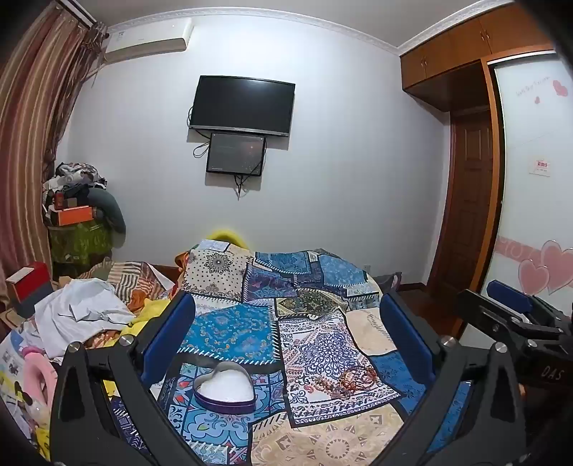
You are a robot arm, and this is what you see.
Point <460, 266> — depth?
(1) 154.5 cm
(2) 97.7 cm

1

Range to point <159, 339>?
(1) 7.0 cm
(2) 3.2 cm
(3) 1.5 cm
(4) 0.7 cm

1

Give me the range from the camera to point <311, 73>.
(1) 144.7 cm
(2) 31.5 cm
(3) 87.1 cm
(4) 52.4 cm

1

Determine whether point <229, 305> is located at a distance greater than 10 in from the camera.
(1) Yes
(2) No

1

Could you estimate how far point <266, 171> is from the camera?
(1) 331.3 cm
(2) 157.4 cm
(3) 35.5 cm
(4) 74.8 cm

2

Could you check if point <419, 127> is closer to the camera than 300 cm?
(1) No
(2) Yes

2

